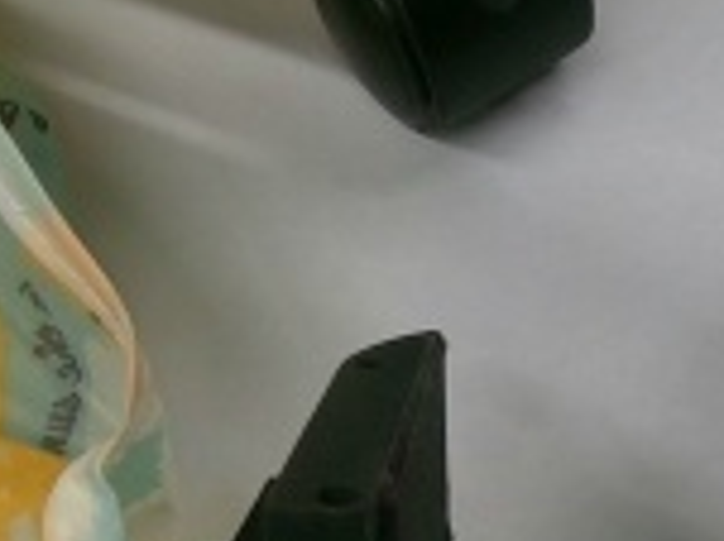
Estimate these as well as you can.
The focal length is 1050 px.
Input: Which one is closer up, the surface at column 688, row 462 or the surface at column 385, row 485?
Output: the surface at column 385, row 485
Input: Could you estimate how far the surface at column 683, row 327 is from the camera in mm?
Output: approximately 135 mm
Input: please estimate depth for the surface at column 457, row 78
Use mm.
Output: approximately 142 mm
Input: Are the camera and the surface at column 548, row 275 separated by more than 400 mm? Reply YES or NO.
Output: NO
